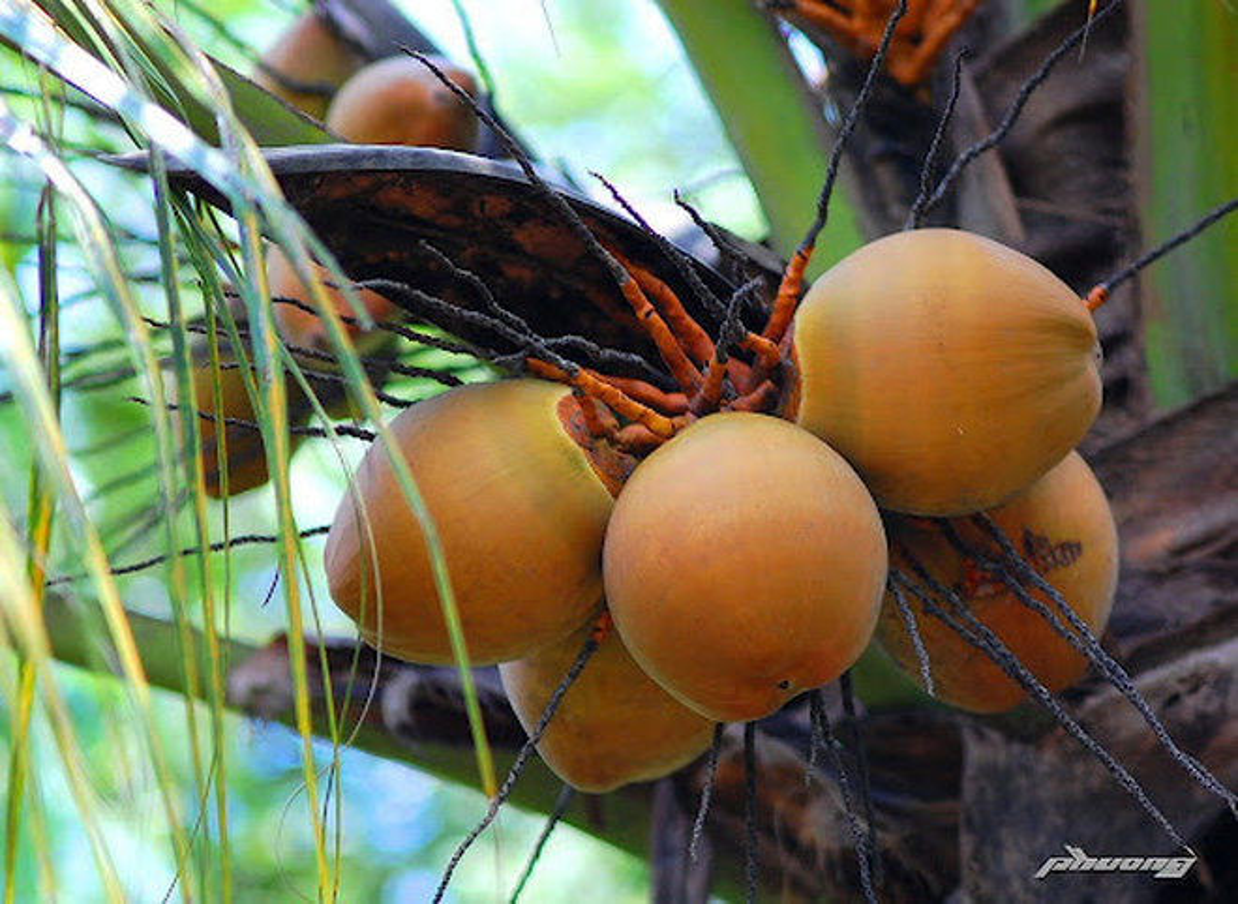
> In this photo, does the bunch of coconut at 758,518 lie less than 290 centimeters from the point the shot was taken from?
Yes
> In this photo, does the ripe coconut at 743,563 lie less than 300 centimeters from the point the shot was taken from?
Yes
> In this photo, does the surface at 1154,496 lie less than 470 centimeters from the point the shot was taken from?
Yes
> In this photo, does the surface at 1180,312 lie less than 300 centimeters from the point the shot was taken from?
Yes
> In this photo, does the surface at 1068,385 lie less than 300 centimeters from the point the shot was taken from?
Yes
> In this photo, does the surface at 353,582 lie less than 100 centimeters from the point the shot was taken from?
No
